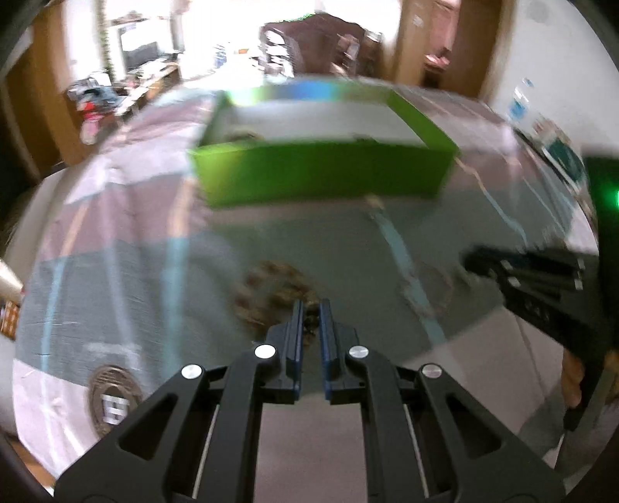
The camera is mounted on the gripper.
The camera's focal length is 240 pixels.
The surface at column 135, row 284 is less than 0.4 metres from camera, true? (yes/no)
Yes

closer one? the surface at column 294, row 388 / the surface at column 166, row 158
The surface at column 294, row 388

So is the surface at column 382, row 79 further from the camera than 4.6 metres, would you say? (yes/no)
No

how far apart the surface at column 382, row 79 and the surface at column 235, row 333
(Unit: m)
2.599 metres

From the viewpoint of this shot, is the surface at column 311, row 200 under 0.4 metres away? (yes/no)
Yes

